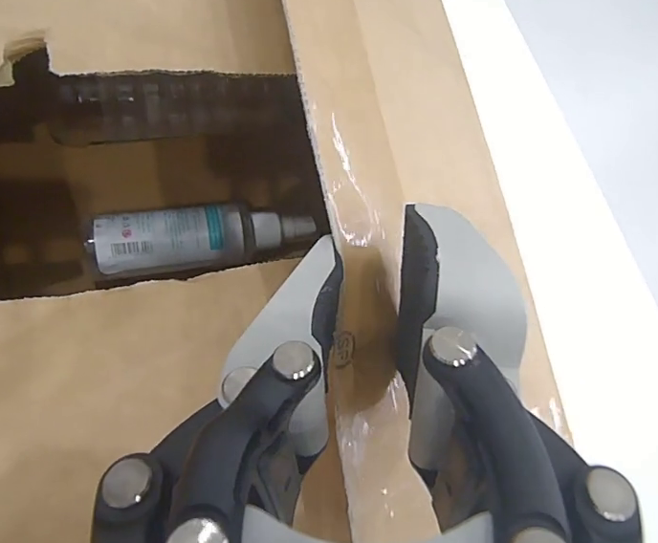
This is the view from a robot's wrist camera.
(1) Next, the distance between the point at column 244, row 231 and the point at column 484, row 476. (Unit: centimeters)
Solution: The distance is about 24 cm.
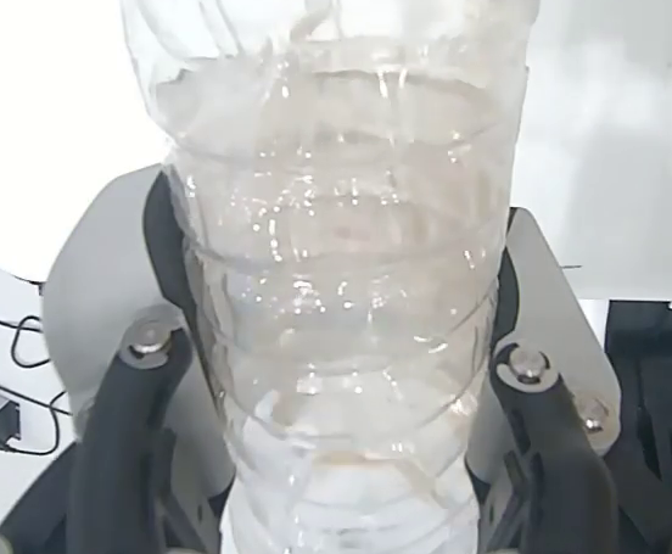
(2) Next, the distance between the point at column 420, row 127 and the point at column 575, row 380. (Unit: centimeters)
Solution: The distance is about 5 cm.
